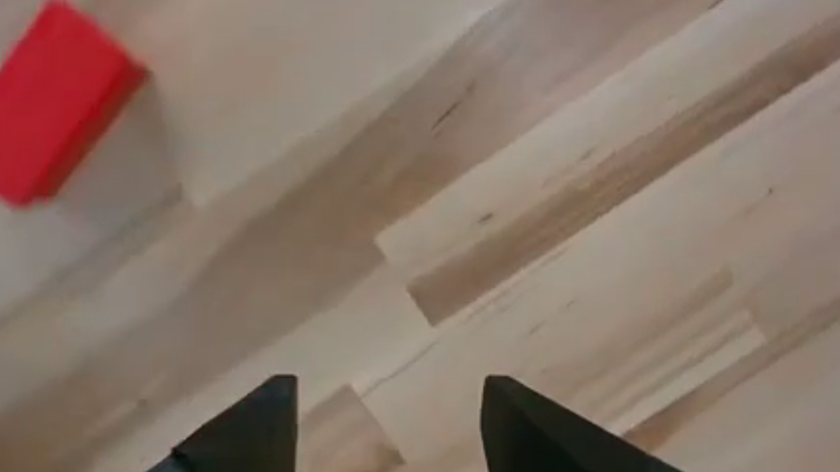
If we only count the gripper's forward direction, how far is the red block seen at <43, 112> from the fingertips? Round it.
0.10 m
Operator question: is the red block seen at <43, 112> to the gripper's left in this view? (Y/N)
Y
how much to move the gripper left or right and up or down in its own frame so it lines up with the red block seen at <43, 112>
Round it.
left by 0.10 m, up by 0.04 m
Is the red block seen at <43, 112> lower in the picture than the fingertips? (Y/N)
N
